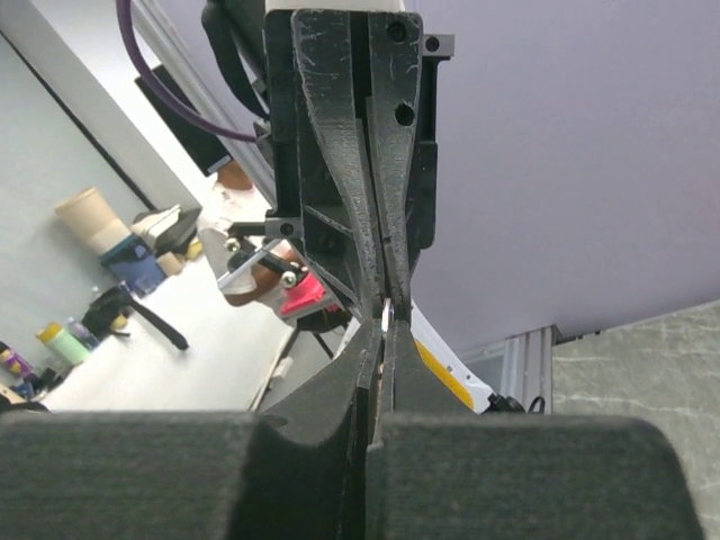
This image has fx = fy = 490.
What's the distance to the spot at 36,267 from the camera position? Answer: approximately 2.62 meters
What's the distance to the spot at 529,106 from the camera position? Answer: approximately 0.66 meters
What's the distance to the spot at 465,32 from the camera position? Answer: approximately 0.64 meters
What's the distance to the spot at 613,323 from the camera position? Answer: approximately 0.80 meters
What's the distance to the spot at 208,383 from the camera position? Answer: approximately 2.86 meters
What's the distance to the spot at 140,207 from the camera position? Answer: approximately 3.24 meters
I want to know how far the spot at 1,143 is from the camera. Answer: approximately 2.75 meters
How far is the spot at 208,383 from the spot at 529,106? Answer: approximately 2.60 meters
